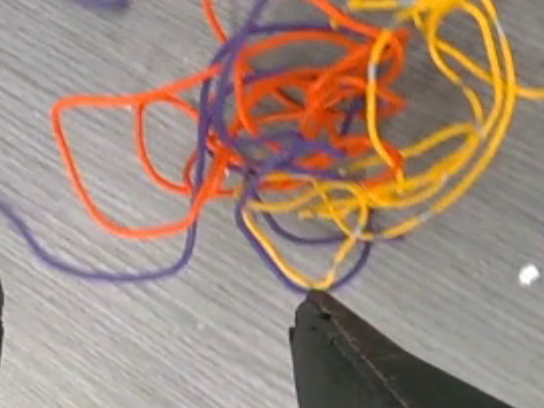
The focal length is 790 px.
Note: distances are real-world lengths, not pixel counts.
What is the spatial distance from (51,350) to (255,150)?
4.12 inches

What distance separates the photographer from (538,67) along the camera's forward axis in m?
0.188

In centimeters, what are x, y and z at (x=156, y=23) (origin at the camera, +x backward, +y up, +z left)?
(-21.5, 5.0, 3.2)

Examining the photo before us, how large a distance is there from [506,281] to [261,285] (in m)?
0.064

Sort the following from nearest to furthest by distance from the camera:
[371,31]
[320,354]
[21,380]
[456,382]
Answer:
[456,382] < [320,354] < [371,31] < [21,380]

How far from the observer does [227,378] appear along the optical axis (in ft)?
0.780

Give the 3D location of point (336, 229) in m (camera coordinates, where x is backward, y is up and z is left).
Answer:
(-0.214, -0.007, -0.017)

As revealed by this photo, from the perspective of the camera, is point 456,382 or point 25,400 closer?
point 456,382

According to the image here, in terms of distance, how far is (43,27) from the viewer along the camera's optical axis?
227 millimetres

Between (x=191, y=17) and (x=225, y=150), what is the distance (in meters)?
0.037

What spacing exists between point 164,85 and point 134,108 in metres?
0.012

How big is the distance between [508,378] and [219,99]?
0.338 feet

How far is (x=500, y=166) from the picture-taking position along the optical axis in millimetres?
196

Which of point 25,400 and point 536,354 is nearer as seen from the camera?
point 536,354

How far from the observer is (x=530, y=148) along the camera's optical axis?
0.634 feet

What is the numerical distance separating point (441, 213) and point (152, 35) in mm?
90

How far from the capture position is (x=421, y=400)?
3.65 inches

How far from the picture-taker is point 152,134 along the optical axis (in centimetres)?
22.4

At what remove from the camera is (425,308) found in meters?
0.212

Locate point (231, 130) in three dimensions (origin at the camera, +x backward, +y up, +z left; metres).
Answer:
(-0.214, 0.020, 0.011)

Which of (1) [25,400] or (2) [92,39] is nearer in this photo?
(2) [92,39]

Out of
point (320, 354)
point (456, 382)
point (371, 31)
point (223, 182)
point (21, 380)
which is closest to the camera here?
point (456, 382)

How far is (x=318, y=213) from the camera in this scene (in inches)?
8.42
